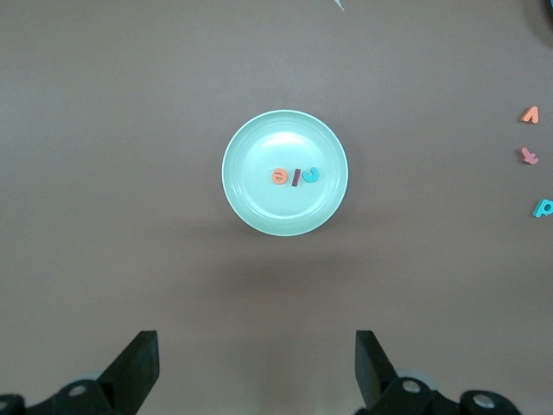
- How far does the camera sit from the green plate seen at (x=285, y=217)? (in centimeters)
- 55.1 centimeters
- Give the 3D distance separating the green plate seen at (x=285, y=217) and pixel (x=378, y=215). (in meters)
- 0.156 meters
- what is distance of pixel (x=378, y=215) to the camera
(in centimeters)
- 55.9 centimeters
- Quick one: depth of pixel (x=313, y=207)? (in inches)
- 21.5 inches
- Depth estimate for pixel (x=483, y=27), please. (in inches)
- 19.8 inches
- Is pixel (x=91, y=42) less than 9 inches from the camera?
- no
